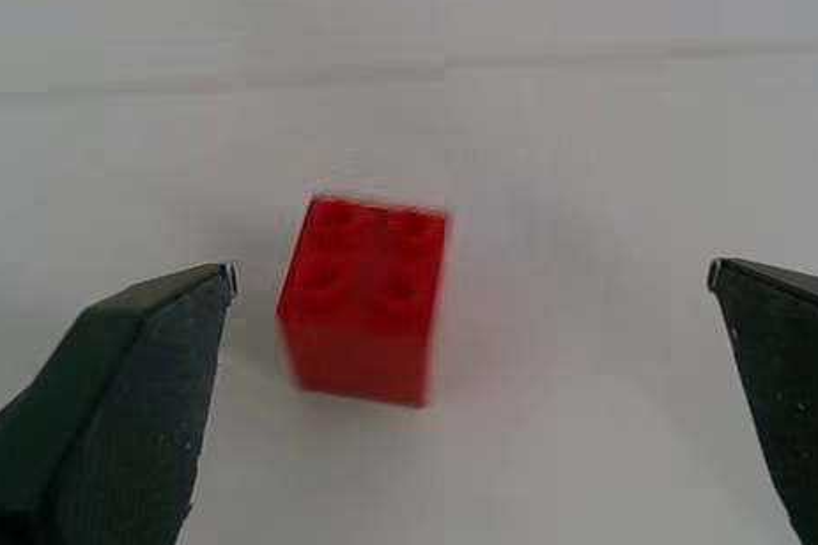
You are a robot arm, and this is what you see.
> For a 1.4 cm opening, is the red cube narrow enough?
no
